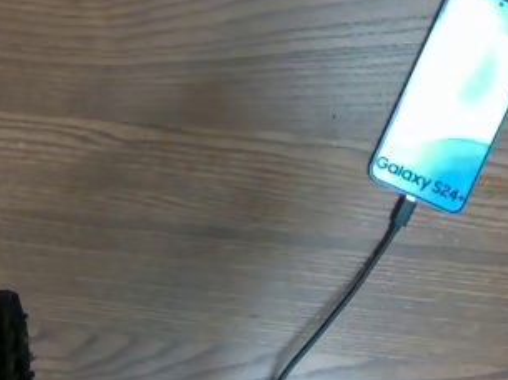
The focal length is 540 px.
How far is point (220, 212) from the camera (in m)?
0.40
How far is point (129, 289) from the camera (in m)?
0.41
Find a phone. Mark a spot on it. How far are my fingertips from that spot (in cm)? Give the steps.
Where the fingertips would meet: at (284, 321), depth ≈ 9.5 cm
Phone: at (482, 44), depth ≈ 38.9 cm
Forward = object depth − fingertip depth = 38.9 − 9.5 = 29.4 cm
Right of the fingertips ≈ 14.0 cm
Down from the fingertips ≈ -9.5 cm
Distance = √(forward² + right² + down²) = √(29.4² + 14.0² + (-9.5)²) = 33.9 cm
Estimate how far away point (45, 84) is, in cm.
39.9
